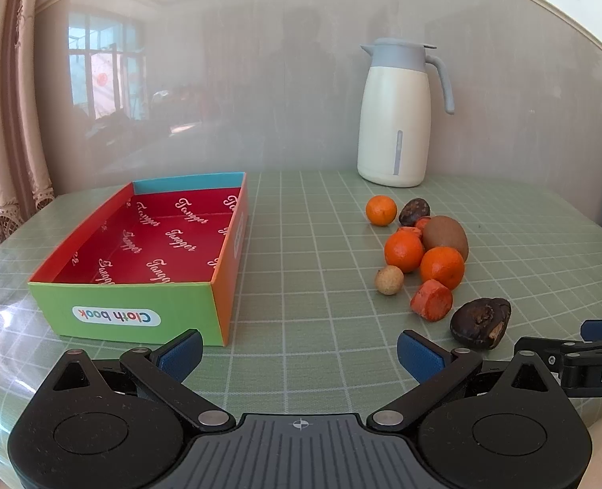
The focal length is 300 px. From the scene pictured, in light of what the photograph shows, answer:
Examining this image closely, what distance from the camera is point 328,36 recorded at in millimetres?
478

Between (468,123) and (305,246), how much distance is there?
520 mm

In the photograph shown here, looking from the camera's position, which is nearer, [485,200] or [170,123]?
[485,200]

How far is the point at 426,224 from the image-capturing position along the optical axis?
296mm

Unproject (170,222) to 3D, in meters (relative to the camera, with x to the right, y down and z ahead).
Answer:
(-0.175, -0.031, 0.373)

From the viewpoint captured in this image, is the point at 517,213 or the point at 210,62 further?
the point at 210,62

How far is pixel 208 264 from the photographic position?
289mm

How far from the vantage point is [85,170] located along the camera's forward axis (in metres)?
0.566

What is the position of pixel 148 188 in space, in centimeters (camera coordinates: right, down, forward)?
(-21.1, -8.0, 36.8)

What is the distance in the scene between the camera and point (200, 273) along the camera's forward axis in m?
0.276

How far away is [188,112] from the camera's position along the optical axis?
0.538 metres

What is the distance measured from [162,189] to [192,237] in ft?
0.314

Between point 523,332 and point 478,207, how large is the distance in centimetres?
29.6

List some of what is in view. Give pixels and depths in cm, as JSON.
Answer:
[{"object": "green gridded worktop", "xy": [301, 264], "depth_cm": 29.7}, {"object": "white jug", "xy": [396, 113], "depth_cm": 44.0}, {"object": "fuzzy brown kiwi", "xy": [446, 236], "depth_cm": 27.0}, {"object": "empty red-lined box", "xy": [140, 318], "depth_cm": 17.9}, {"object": "pale round fruit", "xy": [388, 280], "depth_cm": 24.1}]

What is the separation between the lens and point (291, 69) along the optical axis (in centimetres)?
51.0

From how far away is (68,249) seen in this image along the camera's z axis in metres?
0.220

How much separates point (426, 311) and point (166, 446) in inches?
8.34

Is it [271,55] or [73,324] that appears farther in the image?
[271,55]
